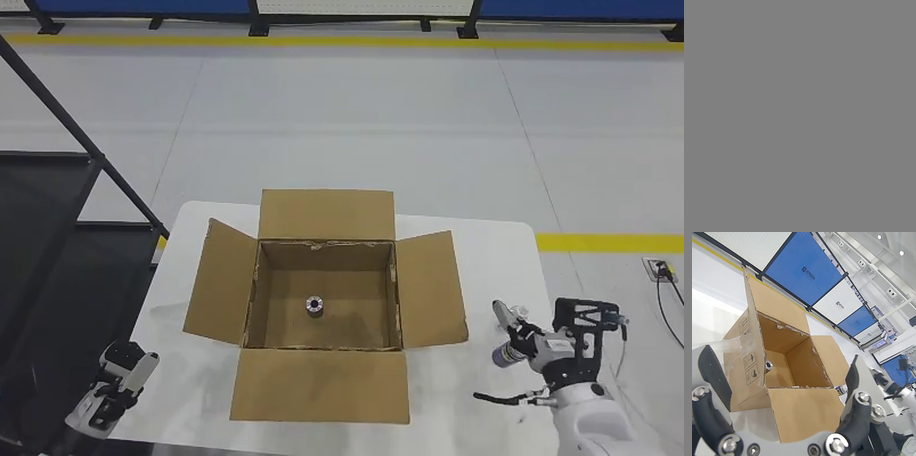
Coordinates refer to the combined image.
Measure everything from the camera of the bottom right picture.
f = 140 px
From the lens, the box seen at (796, 359) is about 0.6m away.
Pixel (776, 288) lies at roughly 2.8m from the camera.
In the real scene, the box seen at (796, 359) and pixel (792, 259) are separated by 2.5m, point to point.
Measured point to point, pixel (776, 254) and pixel (776, 288) are 0.6m apart.
Pixel (909, 414) appears at a camera distance of 0.5m.
The distance between the lens and pixel (776, 254) is 2.4m.
